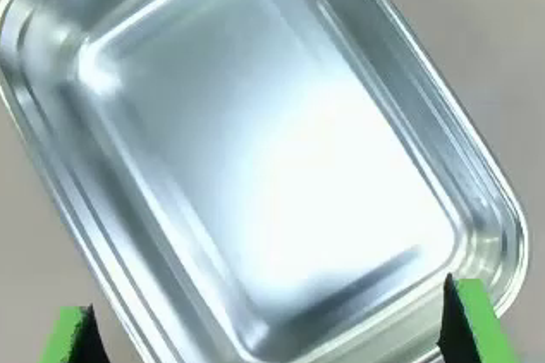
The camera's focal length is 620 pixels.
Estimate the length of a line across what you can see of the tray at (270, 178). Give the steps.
Physical span ~ 12.6 cm
Edge pixels: (85, 254), (417, 45)
Span in pixels = sqrt((417 - 85)**2 + (254 - 45)**2) = 392 px
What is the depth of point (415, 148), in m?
0.238
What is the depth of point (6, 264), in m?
0.259
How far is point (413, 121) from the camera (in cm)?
23.4
